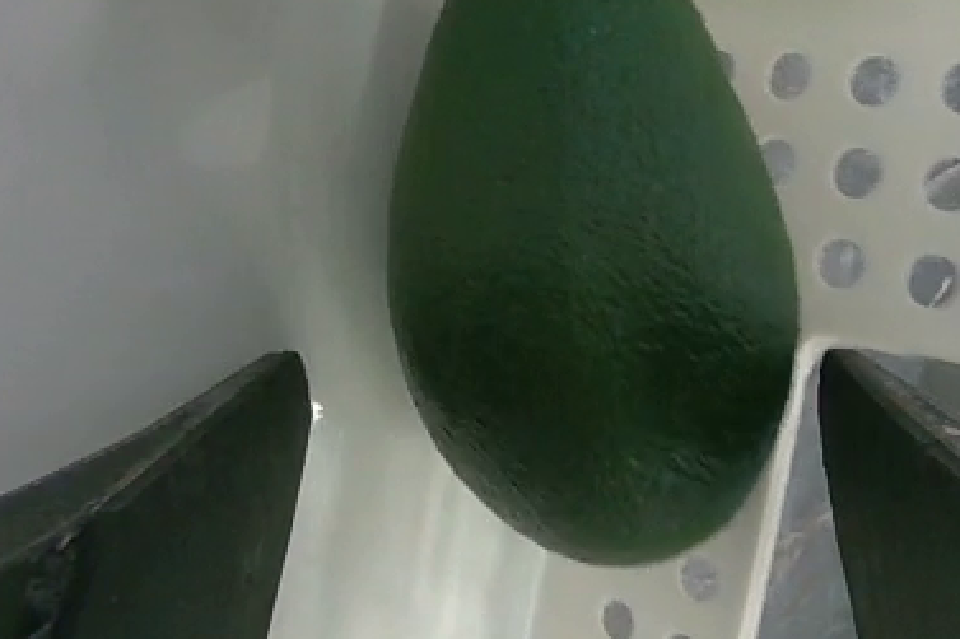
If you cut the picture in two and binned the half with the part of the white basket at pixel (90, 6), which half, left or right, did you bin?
left
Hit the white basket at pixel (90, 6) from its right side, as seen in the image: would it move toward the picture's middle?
no
